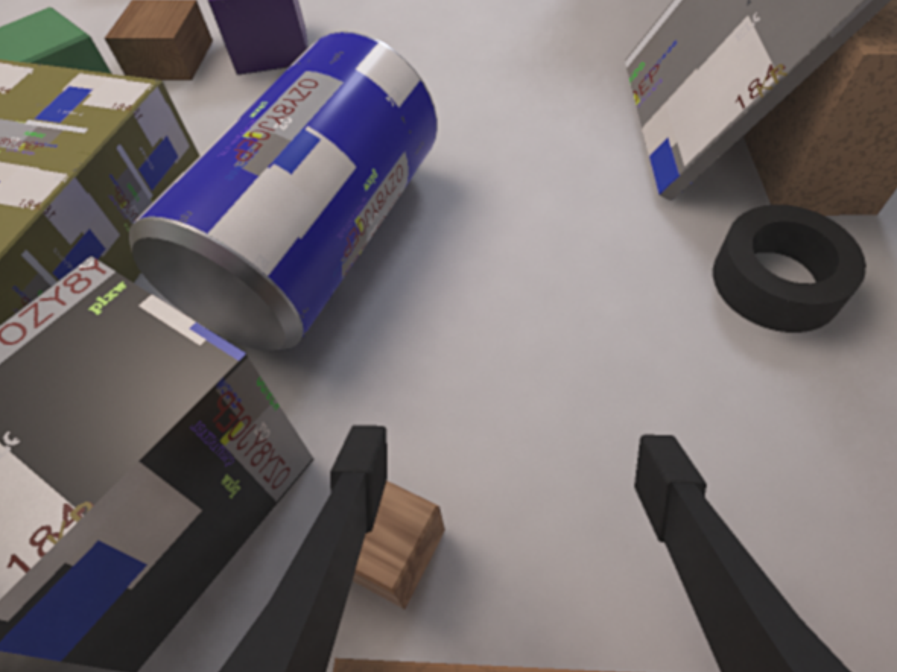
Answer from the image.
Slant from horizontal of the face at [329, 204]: 58°
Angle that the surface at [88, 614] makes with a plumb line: 0°
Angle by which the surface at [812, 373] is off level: 0°
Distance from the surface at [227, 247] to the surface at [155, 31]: 21.9 cm
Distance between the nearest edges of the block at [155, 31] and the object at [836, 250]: 29.9 cm
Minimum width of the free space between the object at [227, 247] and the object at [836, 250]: 13.0 cm
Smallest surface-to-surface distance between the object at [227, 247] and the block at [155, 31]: 10.5 cm
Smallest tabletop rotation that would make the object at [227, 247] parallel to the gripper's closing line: 69°
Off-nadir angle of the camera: 34°
